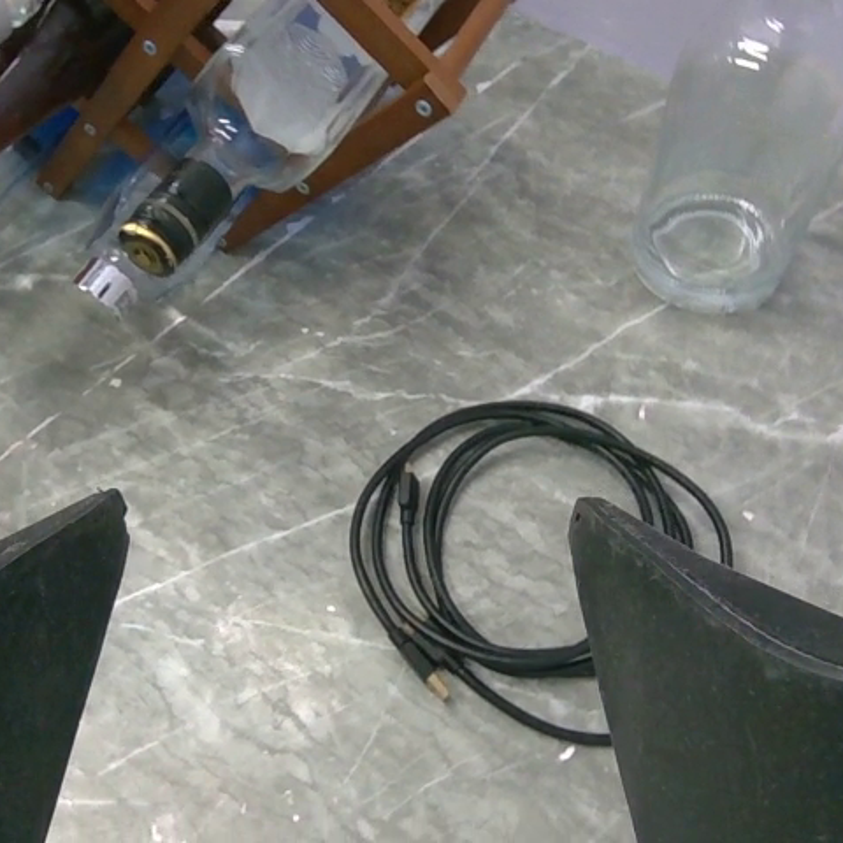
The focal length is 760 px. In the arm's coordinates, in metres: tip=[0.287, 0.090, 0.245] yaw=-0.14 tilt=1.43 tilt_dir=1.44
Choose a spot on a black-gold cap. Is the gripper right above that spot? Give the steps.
Black-gold cap: pixel (192, 201)
Spot straight below the gripper: (417, 731)
Error right in the image: about -0.082 m
Error up in the image: about 0.189 m
Image right, in the arm's axes = (cos(yaw), sin(yaw)) = (cos(-0.14), sin(-0.14)) = (0.990, -0.140)
Image up, in the arm's axes = (-sin(yaw), cos(yaw)) = (0.140, 0.990)
Move = error right * image right + error up * image up = -0.082 * (0.990, -0.140) + 0.189 * (0.140, 0.990) = (-0.055, 0.199) m
New position = tip + move = (0.287, 0.090) + (-0.055, 0.199) = (0.232, 0.289) m
Length of the move = sqrt((-0.055)^2 + 0.199^2) = 0.206 m
Lined up (within 0.02 m)? 0.206 >= 0.02, so no
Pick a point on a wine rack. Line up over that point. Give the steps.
Wine rack: pixel (176, 39)
Spot straight below the gripper: (417, 731)
Error right in the image: about -0.101 m
Error up in the image: about 0.297 m
Image right, in the arm's axes = (cos(yaw), sin(yaw)) = (cos(-0.14), sin(-0.14)) = (0.990, -0.140)
Image up, in the arm's axes = (-sin(yaw), cos(yaw)) = (0.140, 0.990)
Move = error right * image right + error up * image up = -0.101 * (0.990, -0.140) + 0.297 * (0.140, 0.990) = (-0.058, 0.308) m
New position = tip + move = (0.287, 0.090) + (-0.058, 0.308) = (0.229, 0.398) m
Length of the move = sqrt((-0.058)^2 + 0.308^2) = 0.313 m
Lined up before the move (within 0.02 m)? 0.313 >= 0.02, so no
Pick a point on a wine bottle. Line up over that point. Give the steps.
Wine bottle: pixel (46, 65)
Spot straight below the gripper: (417, 731)
Error right in the image: about -0.180 m
Error up in the image: about 0.309 m
Image right, in the arm's axes = (cos(yaw), sin(yaw)) = (cos(-0.14), sin(-0.14)) = (0.990, -0.140)
Image up, in the arm's axes = (-sin(yaw), cos(yaw)) = (0.140, 0.990)
Move = error right * image right + error up * image up = -0.180 * (0.990, -0.140) + 0.309 * (0.140, 0.990) = (-0.135, 0.331) m
New position = tip + move = (0.287, 0.090) + (-0.135, 0.331) = (0.152, 0.421) m
Length of the move = sqrt((-0.135)^2 + 0.331^2) = 0.357 m
Lined up before the move (within 0.02 m)? 0.357 >= 0.02, so no
